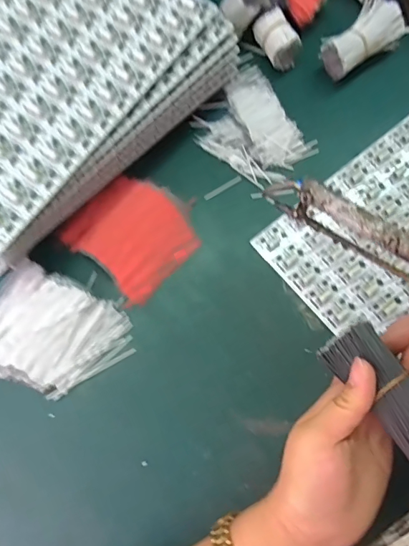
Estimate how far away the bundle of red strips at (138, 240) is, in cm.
41.1
